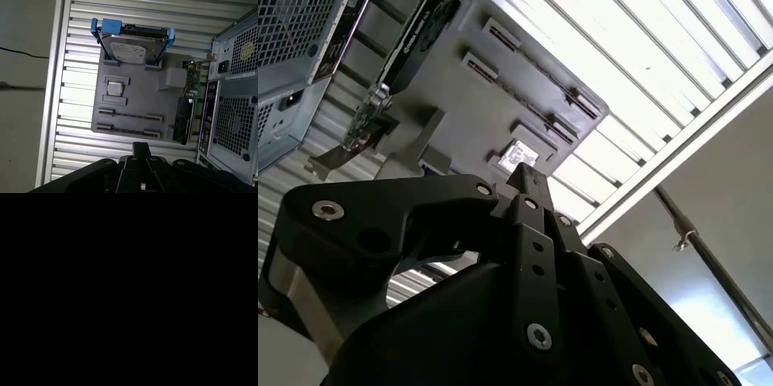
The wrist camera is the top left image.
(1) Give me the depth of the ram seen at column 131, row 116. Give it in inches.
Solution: 14.5 inches
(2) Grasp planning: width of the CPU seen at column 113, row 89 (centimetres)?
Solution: 3.5 centimetres
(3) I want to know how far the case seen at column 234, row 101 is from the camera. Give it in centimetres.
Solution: 26.5 centimetres
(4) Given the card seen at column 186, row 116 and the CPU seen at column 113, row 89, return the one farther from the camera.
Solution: The CPU
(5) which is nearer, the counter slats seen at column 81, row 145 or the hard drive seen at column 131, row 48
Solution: The hard drive
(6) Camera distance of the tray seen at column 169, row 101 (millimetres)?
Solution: 369 millimetres
